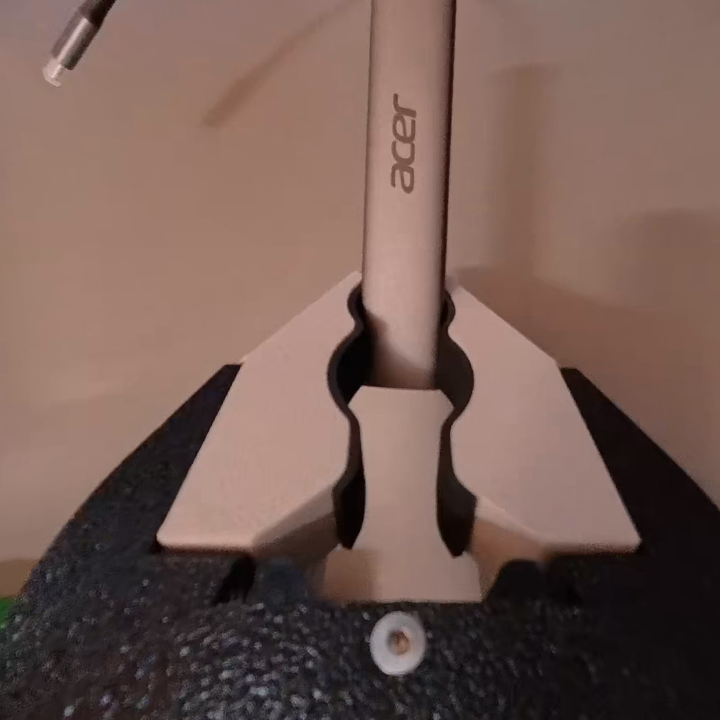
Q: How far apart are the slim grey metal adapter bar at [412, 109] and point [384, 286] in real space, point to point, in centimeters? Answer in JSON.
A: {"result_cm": 4.4}
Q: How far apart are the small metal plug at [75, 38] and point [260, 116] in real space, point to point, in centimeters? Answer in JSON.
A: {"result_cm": 8.2}
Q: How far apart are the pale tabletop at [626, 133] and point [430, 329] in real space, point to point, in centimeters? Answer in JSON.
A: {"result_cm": 16.5}
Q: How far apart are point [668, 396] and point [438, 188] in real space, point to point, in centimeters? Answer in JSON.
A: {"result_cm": 15.7}
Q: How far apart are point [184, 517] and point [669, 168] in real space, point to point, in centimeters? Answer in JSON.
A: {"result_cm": 23.2}
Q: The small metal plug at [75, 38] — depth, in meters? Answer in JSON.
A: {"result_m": 0.192}
